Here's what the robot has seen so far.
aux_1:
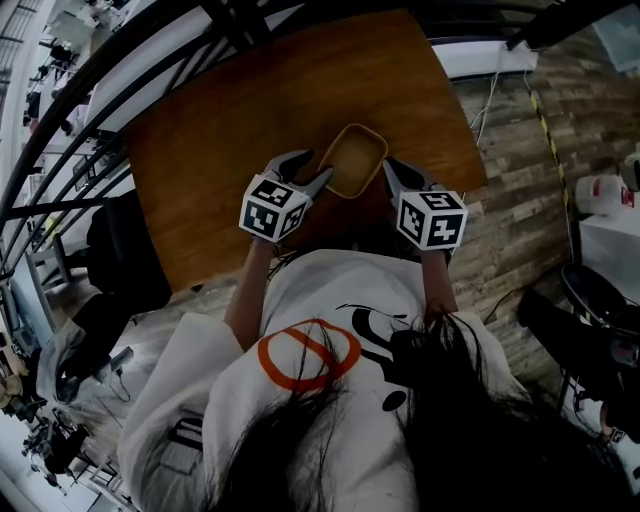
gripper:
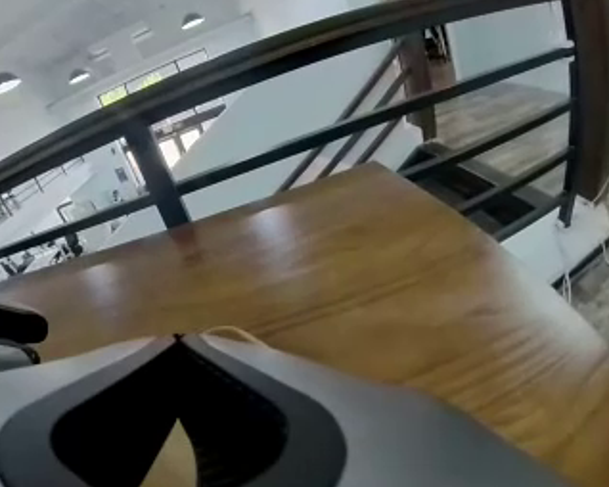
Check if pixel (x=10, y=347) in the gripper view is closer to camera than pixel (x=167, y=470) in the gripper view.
yes

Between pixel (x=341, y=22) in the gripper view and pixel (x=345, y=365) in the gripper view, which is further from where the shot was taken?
pixel (x=341, y=22) in the gripper view

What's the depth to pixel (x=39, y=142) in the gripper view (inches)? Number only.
16.4

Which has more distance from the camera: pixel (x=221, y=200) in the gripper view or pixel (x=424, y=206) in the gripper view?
pixel (x=221, y=200) in the gripper view

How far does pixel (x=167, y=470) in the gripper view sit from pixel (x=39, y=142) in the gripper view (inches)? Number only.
25.5

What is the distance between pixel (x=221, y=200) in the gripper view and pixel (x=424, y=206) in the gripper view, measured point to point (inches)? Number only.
70.3

